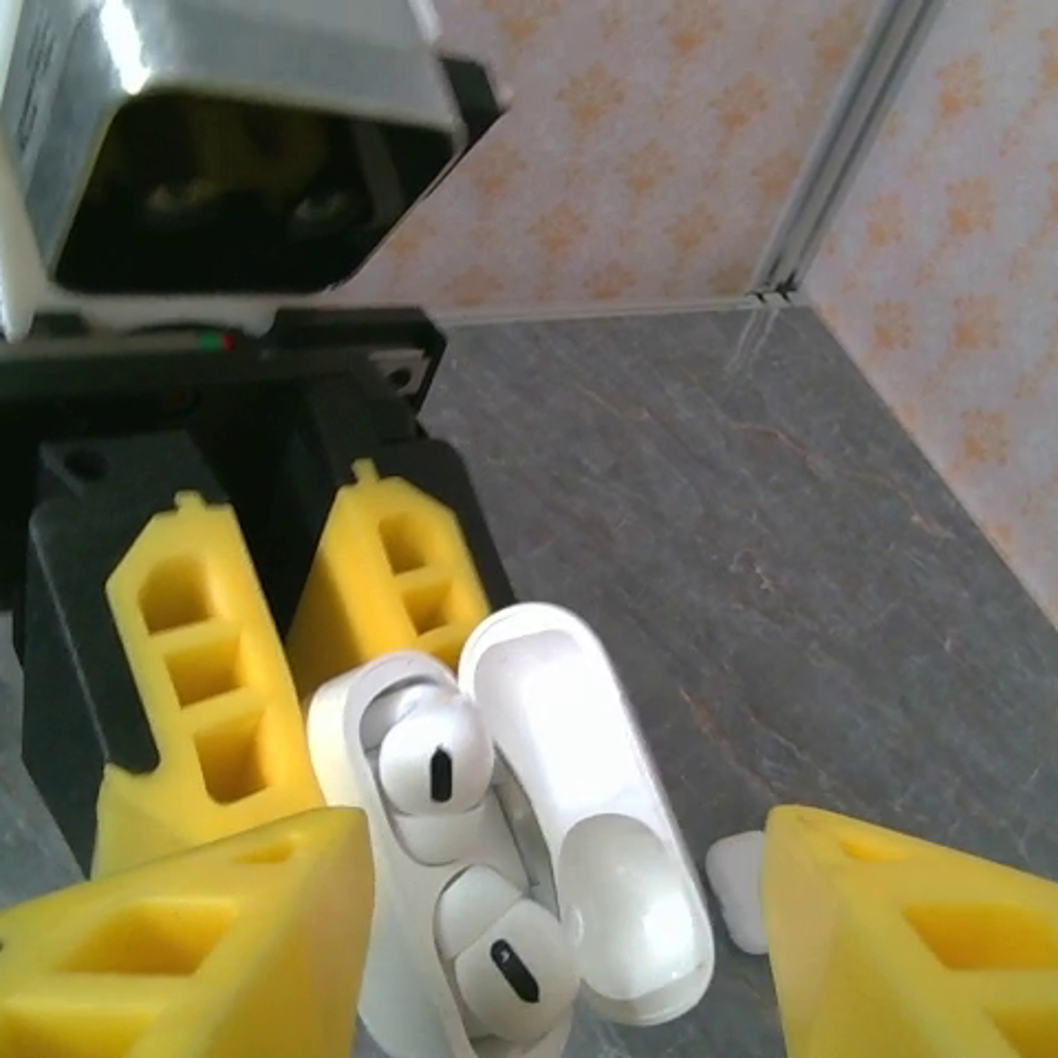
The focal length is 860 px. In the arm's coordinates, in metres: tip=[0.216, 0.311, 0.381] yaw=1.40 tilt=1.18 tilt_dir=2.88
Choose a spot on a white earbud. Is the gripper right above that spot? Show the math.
White earbud: pixel (510, 957)
Going straight down, the gripper lands at: (525, 920)
Offset right in the picture ~ -0.001 m
Offset up in the picture ~ -0.005 m
Picture right, in the arm's axes = (cos(yaw), sin(yaw)) = (cos(1.40), sin(1.40)) = (0.170, 0.985)
Picture up, in the arm's axes = (-sin(yaw), cos(yaw)) = (-0.985, 0.170)
Move = offset right * picture right + offset up * picture up = -0.001 * (0.170, 0.985) + (-0.005) * (-0.985, 0.170) = (0.005, -0.002) m
Goal = tip + move = (0.216, 0.311) + (0.005, -0.002) = (0.221, 0.309) m
Distance to move = sqrt(0.005**2 + (-0.002)**2) = 0.005 m
Lined up (within 0.02 m)? 0.005 < 0.02, so yes
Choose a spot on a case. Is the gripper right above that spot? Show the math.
Case: pixel (574, 825)
Going straight down, the gripper lands at: (525, 920)
Offset right in the picture ~ 0.006 m
Offset up in the picture ~ 0.011 m
Picture right, in the arm's axes = (cos(yaw), sin(yaw)) = (cos(1.40), sin(1.40)) = (0.170, 0.985)
Picture up, in the arm's axes = (-sin(yaw), cos(yaw)) = (-0.985, 0.170)
Move = offset right * picture right + offset up * picture up = 0.006 * (0.170, 0.985) + 0.011 * (-0.985, 0.170) = (-0.010, 0.008) m
Goal = tip + move = (0.216, 0.311) + (-0.010, 0.008) = (0.206, 0.319) m
Distance to move = sqrt((-0.010)**2 + 0.008**2) = 0.013 m
Lined up (within 0.02 m)? 0.013 < 0.02, so yes
